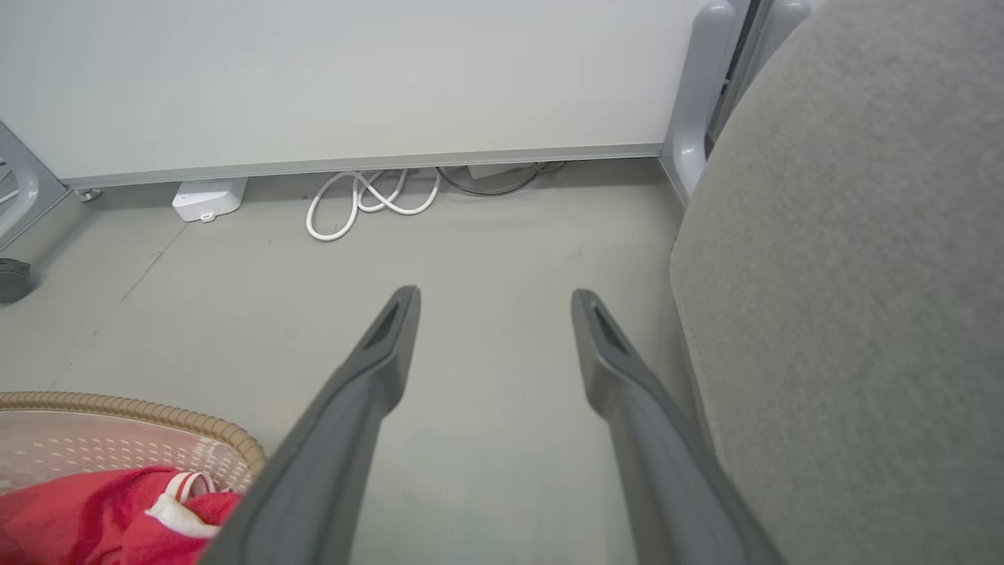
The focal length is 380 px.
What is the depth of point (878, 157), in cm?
12.3
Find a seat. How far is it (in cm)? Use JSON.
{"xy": [863, 275], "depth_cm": 12.3}
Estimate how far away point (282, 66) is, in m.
0.438
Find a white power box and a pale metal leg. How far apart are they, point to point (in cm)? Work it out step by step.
White power box: pixel (208, 199), depth ≈ 58.1 cm
Pale metal leg: pixel (694, 78), depth ≈ 43.6 cm
Gap across the image ≈ 68.3 cm
Depth gap = 58.1 - 43.6 = 14.5 cm
Straight-line distance = √(gap across the image² + depth gap²) = √(68.3² + 14.5²) = 69.8 cm
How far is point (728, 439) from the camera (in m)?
0.202
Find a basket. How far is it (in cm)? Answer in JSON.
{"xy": [158, 412], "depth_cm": 22.4}
